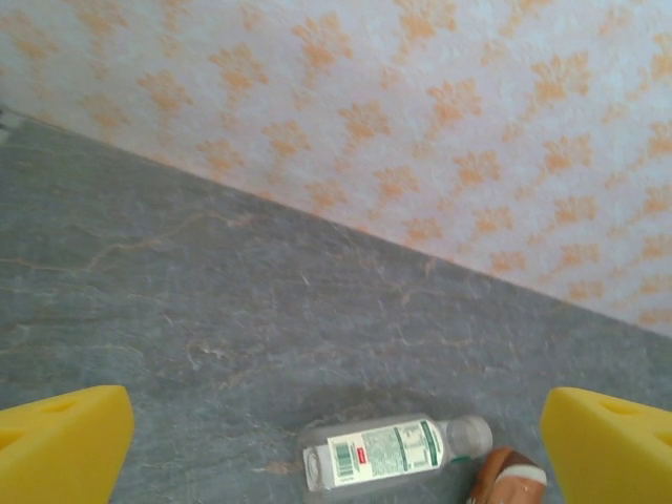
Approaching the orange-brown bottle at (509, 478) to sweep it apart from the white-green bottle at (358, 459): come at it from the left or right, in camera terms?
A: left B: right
A
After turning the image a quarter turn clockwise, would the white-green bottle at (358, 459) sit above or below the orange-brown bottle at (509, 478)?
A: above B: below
A
